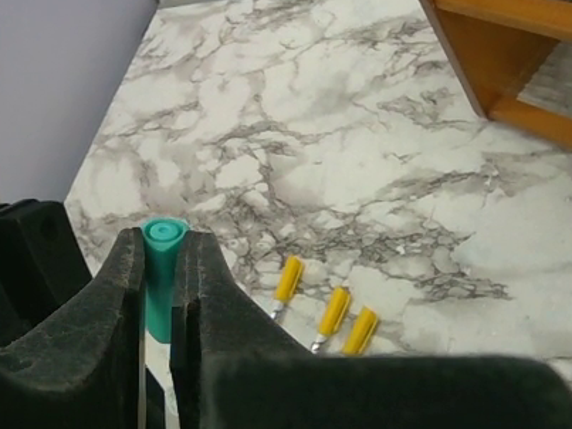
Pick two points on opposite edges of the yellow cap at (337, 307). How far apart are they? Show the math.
True span ≈ 4.1 cm
Edges: (325, 336), (345, 289)
Apparent span = √((345 - 325)² + (336 - 289)²) = 51 px
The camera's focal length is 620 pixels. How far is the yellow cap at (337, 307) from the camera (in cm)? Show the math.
Distance from the camera = focal length · true span / apparent span = 620 · 4.1 / 51 = 49.8 cm
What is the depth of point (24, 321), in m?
0.188
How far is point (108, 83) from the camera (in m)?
0.911
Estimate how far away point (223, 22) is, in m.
0.794
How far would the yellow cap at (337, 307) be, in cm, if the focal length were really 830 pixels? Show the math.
Distance from the camera = focal length · true span / apparent span = 830 · 4.1 / 51 = 66.7 cm
